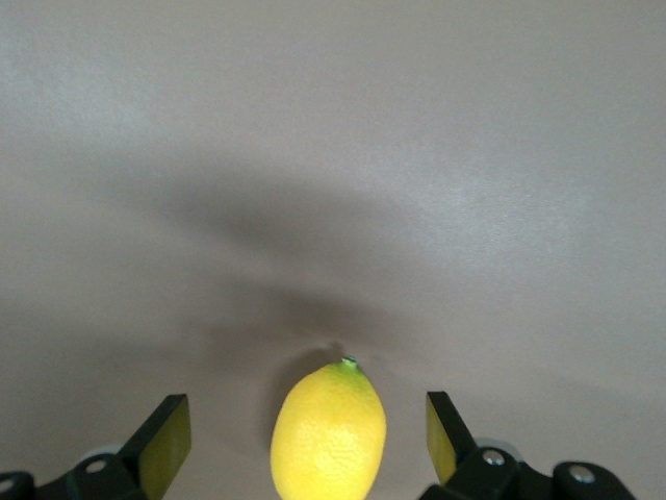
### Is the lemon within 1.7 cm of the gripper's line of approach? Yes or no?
no

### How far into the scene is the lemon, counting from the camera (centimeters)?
19

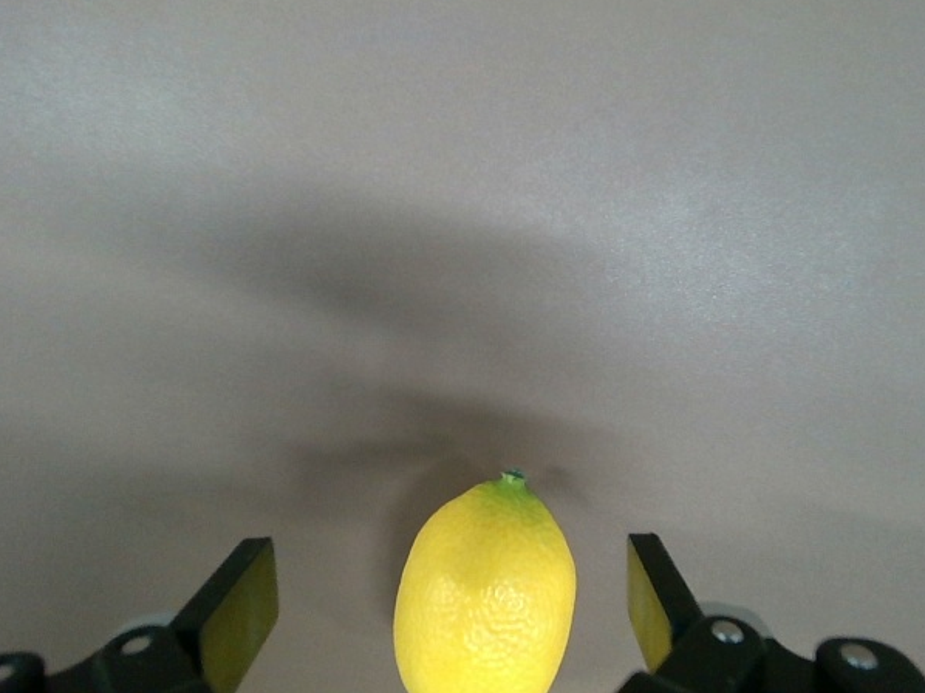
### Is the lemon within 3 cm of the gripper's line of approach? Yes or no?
yes

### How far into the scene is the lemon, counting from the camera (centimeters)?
17

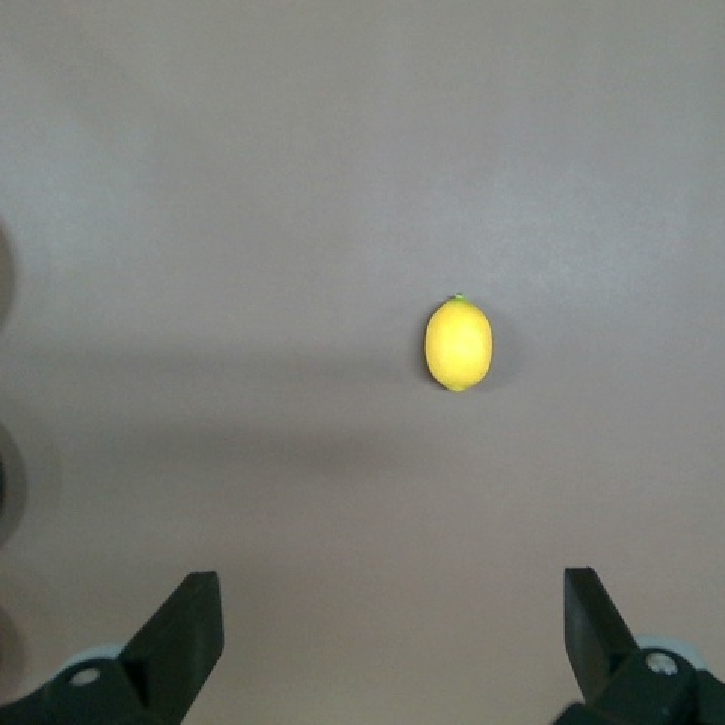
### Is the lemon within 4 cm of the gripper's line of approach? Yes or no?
no

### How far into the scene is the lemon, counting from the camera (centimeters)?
54

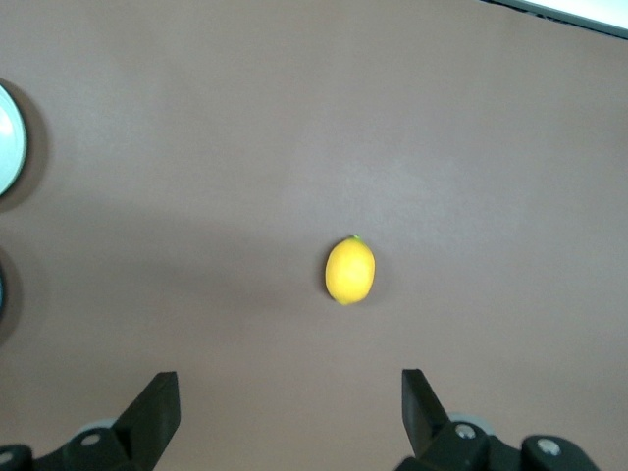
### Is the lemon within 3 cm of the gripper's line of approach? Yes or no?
no

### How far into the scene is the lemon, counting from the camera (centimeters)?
46

